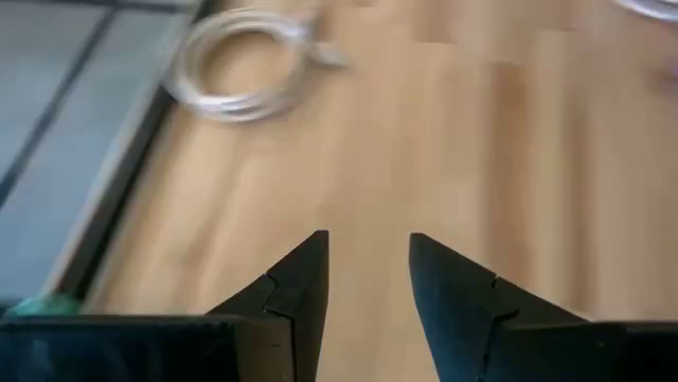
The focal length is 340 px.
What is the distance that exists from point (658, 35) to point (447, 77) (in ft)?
0.691

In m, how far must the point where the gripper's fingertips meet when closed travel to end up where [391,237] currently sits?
0.194

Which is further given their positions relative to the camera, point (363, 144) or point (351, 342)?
point (363, 144)

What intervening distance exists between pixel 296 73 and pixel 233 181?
0.133m

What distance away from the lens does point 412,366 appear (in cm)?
25.9

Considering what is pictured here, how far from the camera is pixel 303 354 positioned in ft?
0.219

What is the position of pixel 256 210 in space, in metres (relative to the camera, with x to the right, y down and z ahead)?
(-0.080, 0.016, 0.326)

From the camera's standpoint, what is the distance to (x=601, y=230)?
0.913ft

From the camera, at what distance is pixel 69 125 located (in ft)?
5.157

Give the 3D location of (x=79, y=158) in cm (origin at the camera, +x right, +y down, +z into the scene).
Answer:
(-113.8, -15.4, 147.7)

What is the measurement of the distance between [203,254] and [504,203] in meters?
0.274

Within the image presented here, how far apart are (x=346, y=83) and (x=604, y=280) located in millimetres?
292

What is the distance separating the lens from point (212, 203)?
0.335 metres

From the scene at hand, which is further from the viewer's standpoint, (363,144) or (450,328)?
(363,144)

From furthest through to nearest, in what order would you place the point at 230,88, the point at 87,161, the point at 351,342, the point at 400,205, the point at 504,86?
the point at 87,161 → the point at 230,88 → the point at 504,86 → the point at 400,205 → the point at 351,342

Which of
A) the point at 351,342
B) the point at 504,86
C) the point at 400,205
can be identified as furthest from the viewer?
the point at 504,86

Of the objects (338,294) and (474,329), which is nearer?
(474,329)

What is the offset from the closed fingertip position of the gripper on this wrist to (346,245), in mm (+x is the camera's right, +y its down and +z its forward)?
(-5, 26, 193)

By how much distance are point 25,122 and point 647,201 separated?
7.298 ft

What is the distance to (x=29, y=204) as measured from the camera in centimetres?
136.9

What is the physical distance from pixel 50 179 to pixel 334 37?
63.71 inches

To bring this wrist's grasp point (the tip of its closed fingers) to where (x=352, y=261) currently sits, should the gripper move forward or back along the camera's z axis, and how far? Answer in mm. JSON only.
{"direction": "forward", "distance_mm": 187}

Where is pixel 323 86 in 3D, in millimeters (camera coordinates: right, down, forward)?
(-19, -116, 371)

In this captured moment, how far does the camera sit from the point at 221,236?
1.053 feet

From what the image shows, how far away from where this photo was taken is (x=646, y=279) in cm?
26.0

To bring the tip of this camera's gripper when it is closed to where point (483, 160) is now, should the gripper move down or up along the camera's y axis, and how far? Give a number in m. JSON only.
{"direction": "up", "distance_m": 0.050}

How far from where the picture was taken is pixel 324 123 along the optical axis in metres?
0.354
